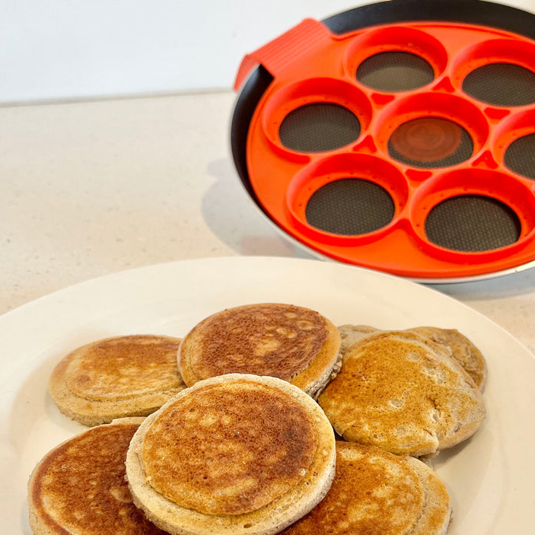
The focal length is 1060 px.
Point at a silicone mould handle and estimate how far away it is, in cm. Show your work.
Pixel: (283, 49)
Endpoints: (234, 79), (325, 26)
Size in pixels = √((325 - 234)² + (79 - 26)²) = 105 px
Physical size ≈ 6.2 cm
Distance = focal length · physical size / size in pixels = 1060 · 6.2 / 105 = 62.6 cm
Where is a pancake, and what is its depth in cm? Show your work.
Pixel: (231, 460)
Endpoints: (129, 486), (333, 434)
Size in pixels = √((333 - 129)² + (486 - 434)²) = 211 px
Physical size ≈ 8.3 cm
Distance = focal length · physical size / size in pixels = 1060 · 8.3 / 211 = 41.7 cm
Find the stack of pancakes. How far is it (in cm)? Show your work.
Pixel: (256, 451)
Endpoints: (32, 478), (481, 421)
Size in pixels = √((481 - 32)² + (478 - 421)²) = 453 px
Physical size ≈ 18.3 cm
Distance = focal length · physical size / size in pixels = 1060 · 18.3 / 453 = 42.8 cm
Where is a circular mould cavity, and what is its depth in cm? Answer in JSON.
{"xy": [473, 213], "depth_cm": 57.0}
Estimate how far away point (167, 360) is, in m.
0.49
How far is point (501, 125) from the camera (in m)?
0.59
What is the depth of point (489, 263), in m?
0.54
